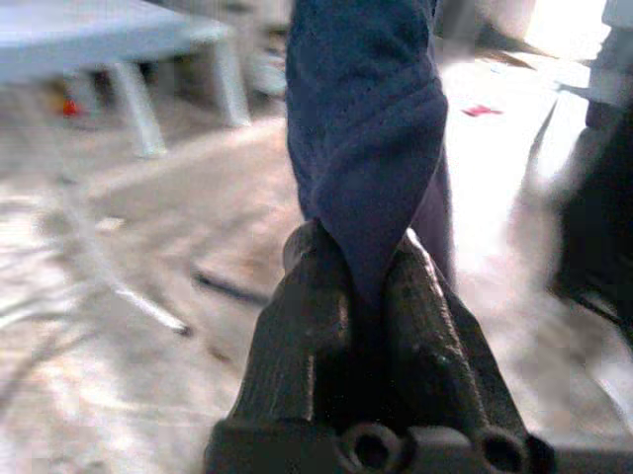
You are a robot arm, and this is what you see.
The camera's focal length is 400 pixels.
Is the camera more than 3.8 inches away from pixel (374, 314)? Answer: No.
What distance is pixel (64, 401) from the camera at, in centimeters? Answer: 85.7 centimeters.
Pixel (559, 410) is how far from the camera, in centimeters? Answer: 84.5 centimeters.
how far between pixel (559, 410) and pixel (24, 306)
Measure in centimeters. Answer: 129.6 centimeters.
